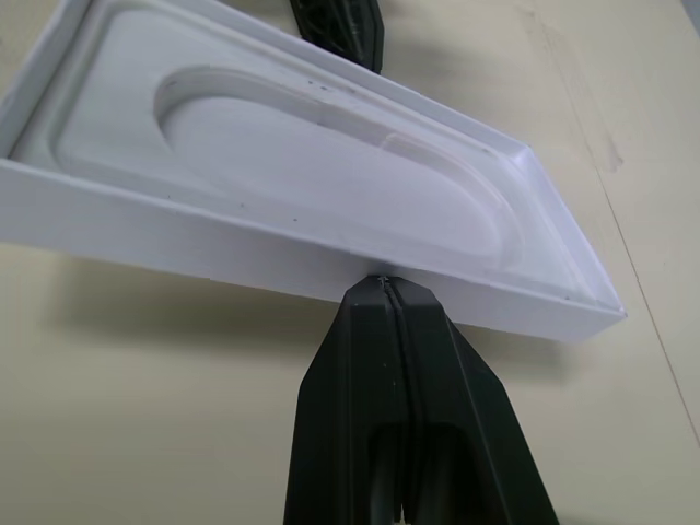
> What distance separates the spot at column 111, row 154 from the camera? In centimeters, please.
9.3 cm
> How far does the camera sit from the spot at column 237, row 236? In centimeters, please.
8.4 cm
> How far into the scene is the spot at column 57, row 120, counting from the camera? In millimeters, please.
91 mm
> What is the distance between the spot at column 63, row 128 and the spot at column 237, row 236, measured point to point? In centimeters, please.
4.6 cm
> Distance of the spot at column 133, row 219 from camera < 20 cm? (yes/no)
yes
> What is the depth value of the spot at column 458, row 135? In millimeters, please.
184 mm
